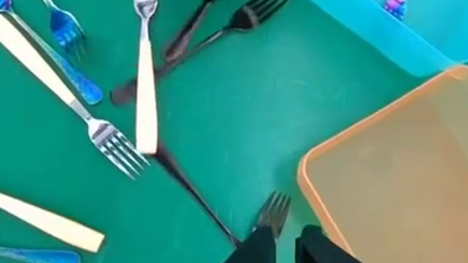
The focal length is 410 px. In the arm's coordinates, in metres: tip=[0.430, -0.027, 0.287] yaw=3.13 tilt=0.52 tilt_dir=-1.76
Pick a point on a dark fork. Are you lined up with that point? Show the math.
Dark fork: at (272, 213)
Where the gripper would land: (223, 238)
Gap right in the picture ≈ 0.048 m
Gap up in the picture ≈ 0.025 m
Picture right, in the arm's axes = (cos(yaw), sin(yaw)) = (cos(3.13), sin(3.13)) = (-1.000, 0.012)
Picture up, in the arm's axes = (-sin(yaw), cos(yaw)) = (-0.012, -1.000)
Move = gap right × picture right + gap up × picture up = 0.048 × (-1.000, 0.012) + 0.025 × (-0.012, -1.000) = (-0.048, -0.024) m
Target = tip + move = (0.430, -0.027) + (-0.048, -0.024) = (0.382, -0.051) m
Distance to move = √((-0.048)² + (-0.024)²) = 0.054 m
Lined up (within 0.02 m)? 0.054 ≥ 0.02, so no
